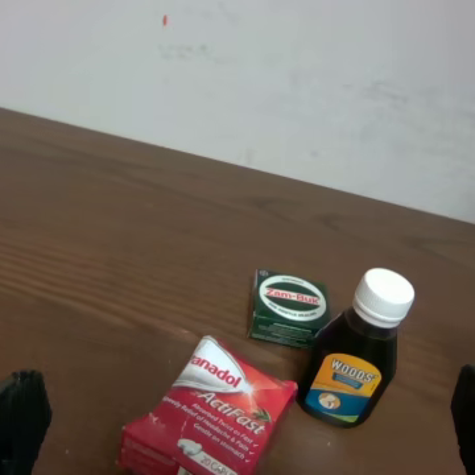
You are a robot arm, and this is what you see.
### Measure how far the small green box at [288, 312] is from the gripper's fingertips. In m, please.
0.243 metres

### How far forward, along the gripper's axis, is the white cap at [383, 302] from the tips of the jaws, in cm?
12.1 centimetres

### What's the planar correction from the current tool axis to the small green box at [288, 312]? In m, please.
Right: 0.038 metres, down: 0.126 metres

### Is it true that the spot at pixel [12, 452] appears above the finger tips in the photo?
No

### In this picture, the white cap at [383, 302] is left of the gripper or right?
Right

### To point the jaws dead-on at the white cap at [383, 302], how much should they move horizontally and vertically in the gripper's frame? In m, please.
Right: 0.077 metres, down: 0.060 metres

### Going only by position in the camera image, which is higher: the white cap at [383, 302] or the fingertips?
The white cap at [383, 302]

